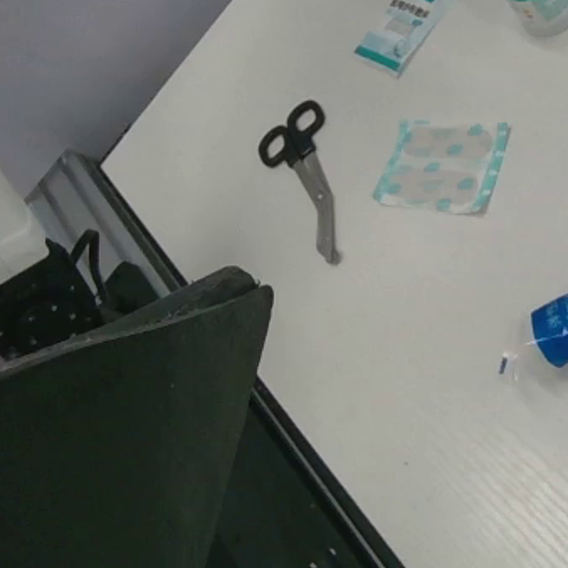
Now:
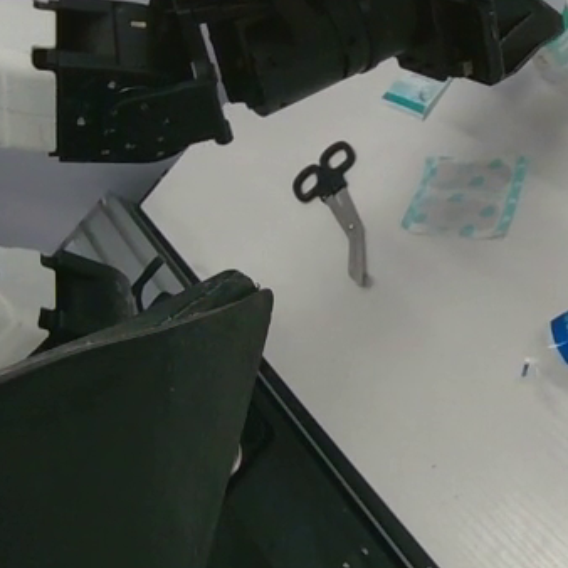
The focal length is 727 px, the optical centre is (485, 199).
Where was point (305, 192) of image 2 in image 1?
[271, 156]
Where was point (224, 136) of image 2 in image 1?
moved
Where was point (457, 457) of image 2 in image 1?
[430, 455]
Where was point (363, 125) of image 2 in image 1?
[333, 81]
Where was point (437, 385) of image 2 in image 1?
[410, 375]
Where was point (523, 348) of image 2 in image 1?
[501, 341]
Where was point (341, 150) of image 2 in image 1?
[310, 110]
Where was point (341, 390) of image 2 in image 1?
[309, 376]
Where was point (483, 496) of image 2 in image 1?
[457, 499]
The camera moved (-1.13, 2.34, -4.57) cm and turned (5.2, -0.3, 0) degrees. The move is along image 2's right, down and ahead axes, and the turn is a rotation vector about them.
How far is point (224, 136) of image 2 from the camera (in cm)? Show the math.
Same point in image 1: it moved, so can't triangulate
Depth by eye ≈ 37.0 cm
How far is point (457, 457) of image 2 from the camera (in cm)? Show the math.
Same point in image 1: (430, 455)
Lens distortion: small
Corrected for the turn = (430, 455) rotated by (-5.2, 0.3, 0) degrees = (432, 532)
Parallax in y = 532 - 457 = 75 px
Pixels from centre = 532 - 199 = 333 px
Depth = (focal length × move down - pixels from centre × move ahead) / parallax = (727 × 2.34 - 333 × (-4.57)) / 75 = (1701.18 - (-1521.81)) / 75 = 3222.99 / 75 = 43.0 cm
